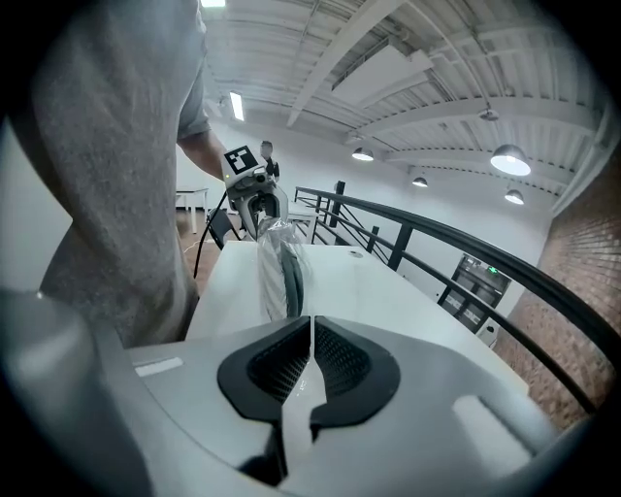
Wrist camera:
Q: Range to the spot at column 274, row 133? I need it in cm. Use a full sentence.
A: Looking through the camera, the spot at column 274, row 133 is about 337.2 centimeters away.
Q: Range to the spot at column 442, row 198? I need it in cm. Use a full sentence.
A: Looking through the camera, the spot at column 442, row 198 is about 390.5 centimeters away.
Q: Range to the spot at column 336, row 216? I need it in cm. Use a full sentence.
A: Looking through the camera, the spot at column 336, row 216 is about 153.9 centimeters away.
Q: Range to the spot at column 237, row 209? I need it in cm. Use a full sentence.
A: Looking through the camera, the spot at column 237, row 209 is about 26.1 centimeters away.
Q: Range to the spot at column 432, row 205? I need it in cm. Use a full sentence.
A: Looking through the camera, the spot at column 432, row 205 is about 429.0 centimeters away.
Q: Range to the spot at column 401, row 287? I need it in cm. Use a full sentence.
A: Looking through the camera, the spot at column 401, row 287 is about 41.1 centimeters away.
